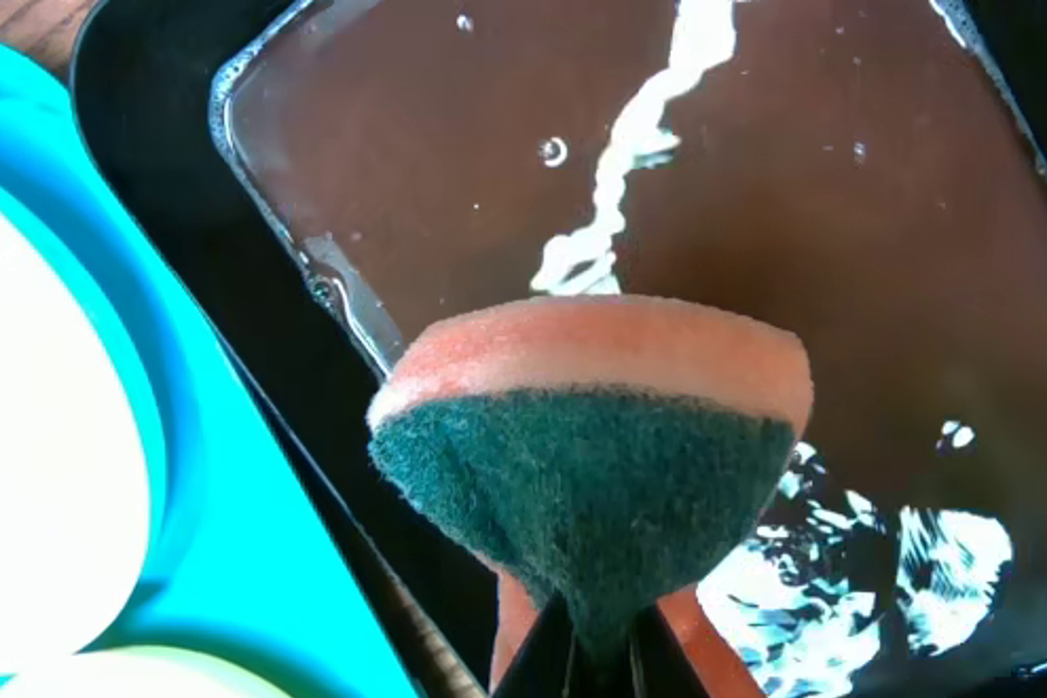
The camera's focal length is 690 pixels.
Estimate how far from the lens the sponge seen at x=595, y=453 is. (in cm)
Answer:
8.0 cm
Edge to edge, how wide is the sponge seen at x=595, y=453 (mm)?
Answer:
44 mm
